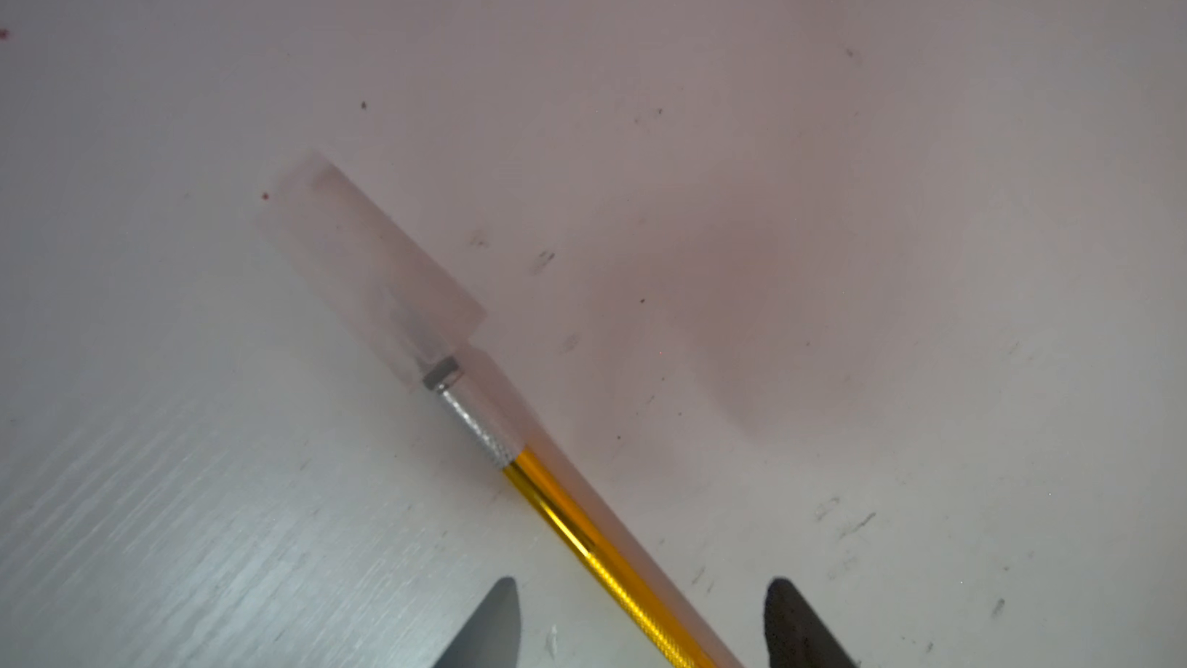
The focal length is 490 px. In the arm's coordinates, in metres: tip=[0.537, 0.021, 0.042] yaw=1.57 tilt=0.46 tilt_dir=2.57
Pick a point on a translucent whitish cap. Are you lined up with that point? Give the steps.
Translucent whitish cap: pixel (413, 314)
Spot straight below the gripper: (616, 549)
Error right in the image ~ -0.043 m
Error up in the image ~ 0.053 m
Image right, in the arm's axes = (cos(yaw), sin(yaw)) = (cos(1.57), sin(1.57)) = (0.001, 1.000)
Image up, in the arm's axes = (-sin(yaw), cos(yaw)) = (-1.000, 0.001)
Move = error right * image right + error up * image up = -0.043 * (0.001, 1.000) + 0.053 * (-1.000, 0.001) = (-0.053, -0.043) m
New position = tip + move = (0.537, 0.021) + (-0.053, -0.043) = (0.484, -0.022) m
Distance to move = sqrt((-0.053)**2 + (-0.043)**2) = 0.068 m
Lined up (within 0.02 m)? 0.068 >= 0.02, so no
